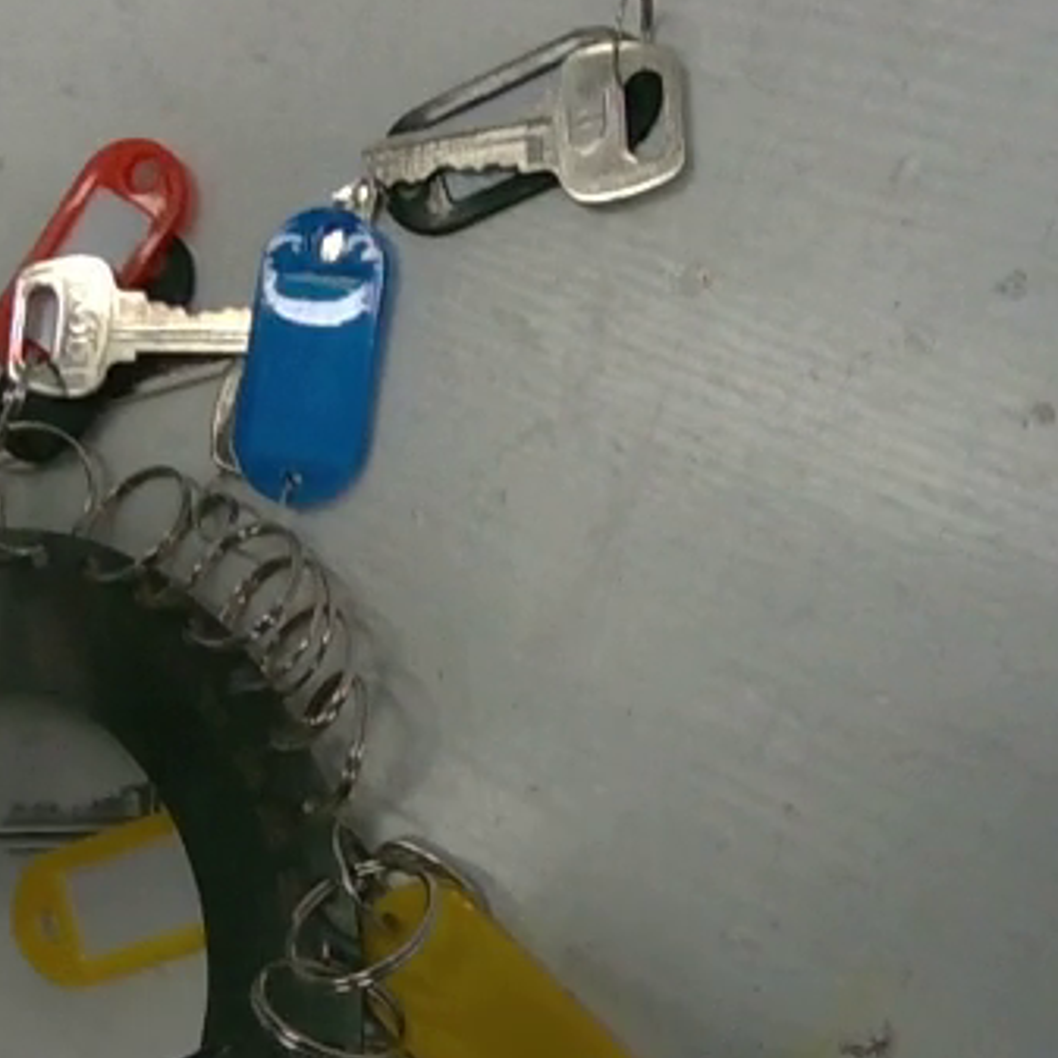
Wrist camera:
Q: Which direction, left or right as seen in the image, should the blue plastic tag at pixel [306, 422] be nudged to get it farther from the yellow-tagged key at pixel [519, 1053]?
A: Left.
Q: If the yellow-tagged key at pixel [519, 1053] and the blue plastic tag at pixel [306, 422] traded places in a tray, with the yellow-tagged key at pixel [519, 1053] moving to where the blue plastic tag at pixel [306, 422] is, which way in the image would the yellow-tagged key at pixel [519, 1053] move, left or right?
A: Left.
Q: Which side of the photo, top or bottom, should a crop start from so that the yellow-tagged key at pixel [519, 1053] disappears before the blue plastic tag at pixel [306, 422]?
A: Bottom.
